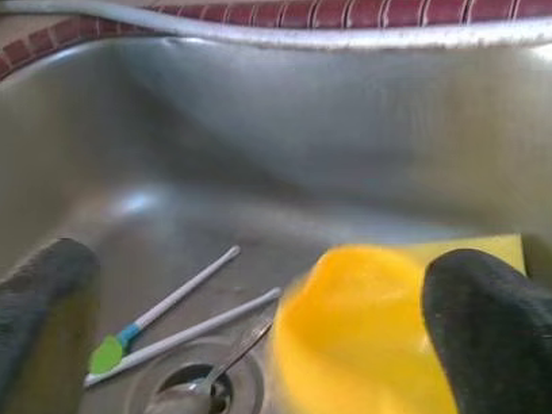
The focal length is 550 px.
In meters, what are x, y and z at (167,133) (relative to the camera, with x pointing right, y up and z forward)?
(-0.079, 0.053, 0.393)

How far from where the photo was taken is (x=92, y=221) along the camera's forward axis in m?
0.430

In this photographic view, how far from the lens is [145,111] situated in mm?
388

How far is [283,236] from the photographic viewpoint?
38.3 cm

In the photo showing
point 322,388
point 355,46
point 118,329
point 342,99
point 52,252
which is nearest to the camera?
point 52,252

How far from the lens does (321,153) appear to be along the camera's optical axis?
1.077 ft

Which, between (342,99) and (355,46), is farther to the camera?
(342,99)

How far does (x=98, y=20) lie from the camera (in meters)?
0.377

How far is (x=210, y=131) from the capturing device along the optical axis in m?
0.368

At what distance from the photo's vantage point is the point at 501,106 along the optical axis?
0.810 ft

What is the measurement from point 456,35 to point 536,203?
9.0 centimetres

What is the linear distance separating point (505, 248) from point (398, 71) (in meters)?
0.108

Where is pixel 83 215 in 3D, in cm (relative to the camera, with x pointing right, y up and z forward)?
(-15.6, -0.7, 42.8)

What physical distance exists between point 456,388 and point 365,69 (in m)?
0.207

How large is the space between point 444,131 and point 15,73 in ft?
0.959

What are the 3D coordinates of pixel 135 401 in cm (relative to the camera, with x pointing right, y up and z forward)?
(-8.7, -12.0, 32.5)

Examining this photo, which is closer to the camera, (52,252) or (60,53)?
(52,252)

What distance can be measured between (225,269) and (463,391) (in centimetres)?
30.5

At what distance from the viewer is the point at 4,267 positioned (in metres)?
0.391

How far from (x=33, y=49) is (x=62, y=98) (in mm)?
40

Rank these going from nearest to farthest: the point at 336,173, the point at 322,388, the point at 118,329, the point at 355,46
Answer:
the point at 322,388
the point at 355,46
the point at 336,173
the point at 118,329

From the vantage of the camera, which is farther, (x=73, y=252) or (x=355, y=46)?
(x=355, y=46)

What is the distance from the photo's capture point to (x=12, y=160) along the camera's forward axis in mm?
384
